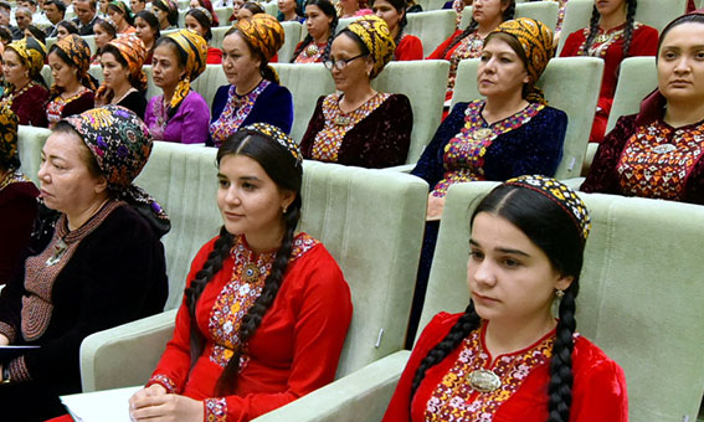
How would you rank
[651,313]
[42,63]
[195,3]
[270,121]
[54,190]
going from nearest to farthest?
[651,313]
[54,190]
[270,121]
[42,63]
[195,3]

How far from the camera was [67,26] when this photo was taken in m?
5.35

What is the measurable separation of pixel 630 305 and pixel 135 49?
8.56 ft

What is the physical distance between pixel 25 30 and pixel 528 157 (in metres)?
5.94

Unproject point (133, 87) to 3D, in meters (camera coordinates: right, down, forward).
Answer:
(-1.09, -0.61, 3.14)

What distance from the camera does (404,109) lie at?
2.50 meters

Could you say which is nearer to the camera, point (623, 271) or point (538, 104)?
point (623, 271)

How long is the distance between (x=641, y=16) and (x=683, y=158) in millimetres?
1558

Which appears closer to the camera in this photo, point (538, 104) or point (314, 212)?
point (314, 212)

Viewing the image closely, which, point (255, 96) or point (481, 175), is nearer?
point (481, 175)

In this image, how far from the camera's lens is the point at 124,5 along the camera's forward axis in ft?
19.1

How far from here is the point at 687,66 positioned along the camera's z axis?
177 cm

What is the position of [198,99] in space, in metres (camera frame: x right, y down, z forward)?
(-0.69, -0.49, 2.85)

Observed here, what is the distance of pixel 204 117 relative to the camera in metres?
2.84

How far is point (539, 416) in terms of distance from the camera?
97cm

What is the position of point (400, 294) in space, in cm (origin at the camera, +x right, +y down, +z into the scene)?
(10, 18, 143)

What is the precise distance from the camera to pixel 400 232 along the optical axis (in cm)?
142

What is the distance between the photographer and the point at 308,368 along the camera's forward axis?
4.18 feet

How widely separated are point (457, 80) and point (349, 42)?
1.35ft

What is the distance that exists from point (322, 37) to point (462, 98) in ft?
5.62

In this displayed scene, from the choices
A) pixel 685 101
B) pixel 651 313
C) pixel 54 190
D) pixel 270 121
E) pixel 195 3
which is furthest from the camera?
pixel 195 3

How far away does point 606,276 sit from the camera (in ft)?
3.92

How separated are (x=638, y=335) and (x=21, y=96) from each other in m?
3.51
